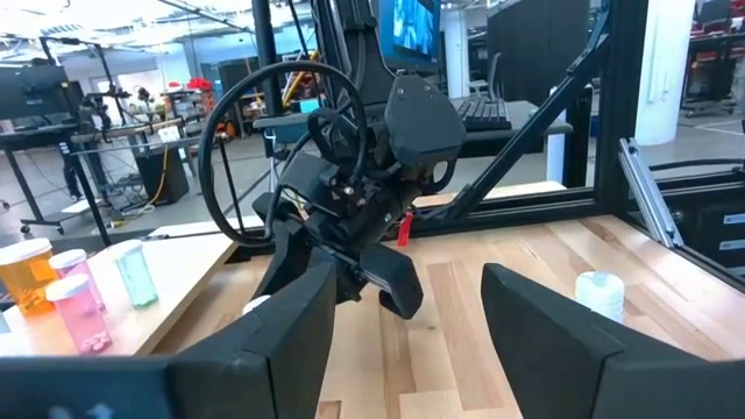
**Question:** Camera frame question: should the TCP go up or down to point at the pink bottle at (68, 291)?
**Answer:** Down

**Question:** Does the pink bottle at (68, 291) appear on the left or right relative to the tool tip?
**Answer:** Left

